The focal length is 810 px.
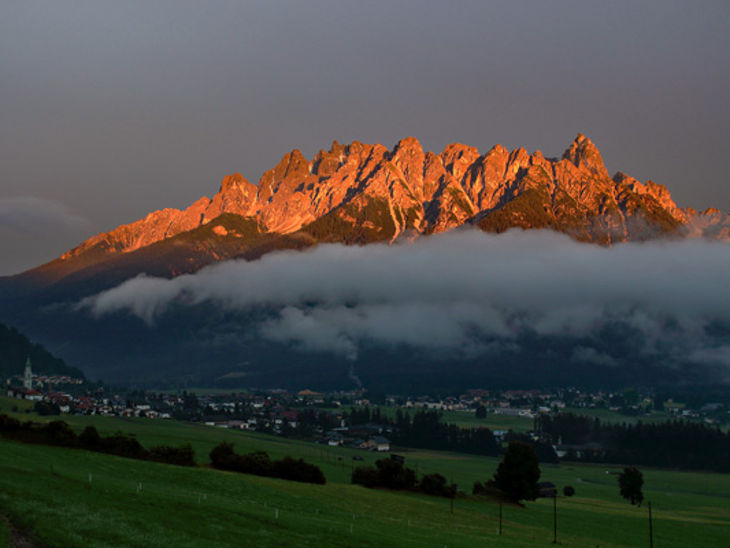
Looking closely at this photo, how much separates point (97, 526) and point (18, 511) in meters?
4.85

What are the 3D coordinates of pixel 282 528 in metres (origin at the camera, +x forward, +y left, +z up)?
(59.52, 6.06, -18.71)

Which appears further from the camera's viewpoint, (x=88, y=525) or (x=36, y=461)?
(x=36, y=461)

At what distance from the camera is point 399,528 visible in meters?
73.6

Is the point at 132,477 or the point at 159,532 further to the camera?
the point at 132,477

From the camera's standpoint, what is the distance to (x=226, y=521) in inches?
2262

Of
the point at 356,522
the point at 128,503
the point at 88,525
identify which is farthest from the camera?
the point at 356,522

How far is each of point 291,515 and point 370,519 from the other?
11.6 m

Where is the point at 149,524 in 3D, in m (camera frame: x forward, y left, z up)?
(50.26, 13.37, -15.53)

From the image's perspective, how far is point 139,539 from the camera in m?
45.8

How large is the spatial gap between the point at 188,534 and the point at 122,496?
11.1 m

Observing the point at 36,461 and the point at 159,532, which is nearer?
the point at 159,532

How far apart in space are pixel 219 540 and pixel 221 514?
9.63m

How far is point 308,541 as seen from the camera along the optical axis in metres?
55.6

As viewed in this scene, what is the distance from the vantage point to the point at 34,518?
4596 cm

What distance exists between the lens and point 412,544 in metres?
61.4

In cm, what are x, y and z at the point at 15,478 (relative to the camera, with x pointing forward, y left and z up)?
(5769, 2490, -1458)

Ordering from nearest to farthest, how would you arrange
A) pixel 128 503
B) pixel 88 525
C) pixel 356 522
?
pixel 88 525, pixel 128 503, pixel 356 522

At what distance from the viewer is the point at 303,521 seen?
65.9 metres

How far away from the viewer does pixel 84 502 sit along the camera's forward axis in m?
53.5

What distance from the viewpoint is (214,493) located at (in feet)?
256

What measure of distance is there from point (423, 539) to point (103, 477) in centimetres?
2919

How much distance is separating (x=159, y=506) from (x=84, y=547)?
1583 cm
